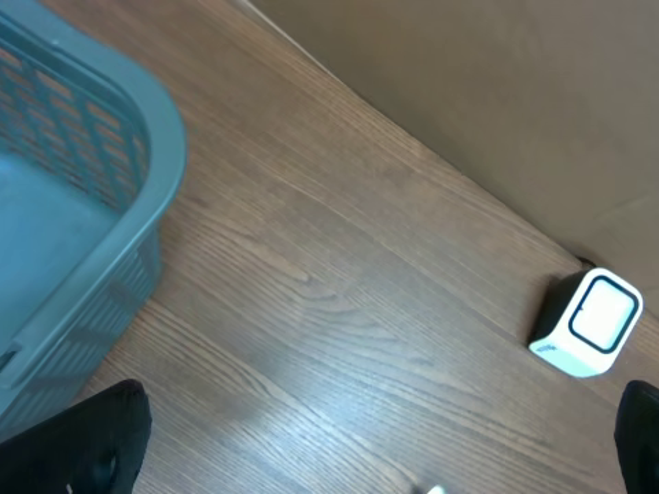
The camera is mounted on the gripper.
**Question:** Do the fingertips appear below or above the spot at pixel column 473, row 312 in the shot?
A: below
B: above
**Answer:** A: below

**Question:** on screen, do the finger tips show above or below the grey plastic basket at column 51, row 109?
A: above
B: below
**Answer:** B: below

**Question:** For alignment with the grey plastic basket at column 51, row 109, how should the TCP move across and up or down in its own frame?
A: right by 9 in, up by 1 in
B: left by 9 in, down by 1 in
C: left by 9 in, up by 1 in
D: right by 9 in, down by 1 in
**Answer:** C: left by 9 in, up by 1 in

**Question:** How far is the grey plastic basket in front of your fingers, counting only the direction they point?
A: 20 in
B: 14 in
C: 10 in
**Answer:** C: 10 in

